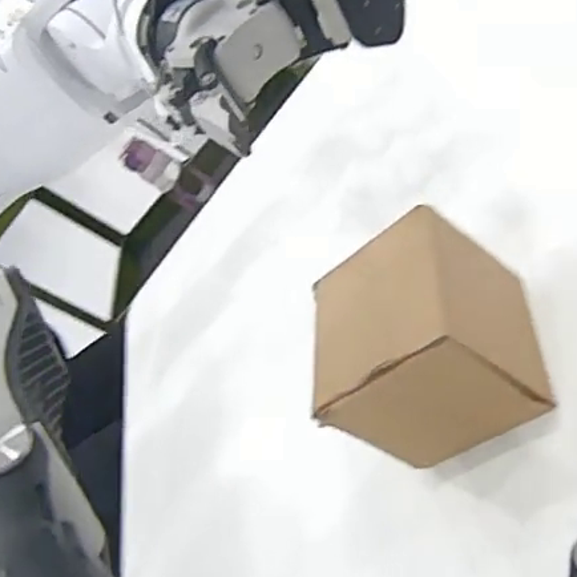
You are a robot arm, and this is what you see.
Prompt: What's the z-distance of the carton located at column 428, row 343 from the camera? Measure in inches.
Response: 10.1

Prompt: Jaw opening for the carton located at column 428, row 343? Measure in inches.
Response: 4.7

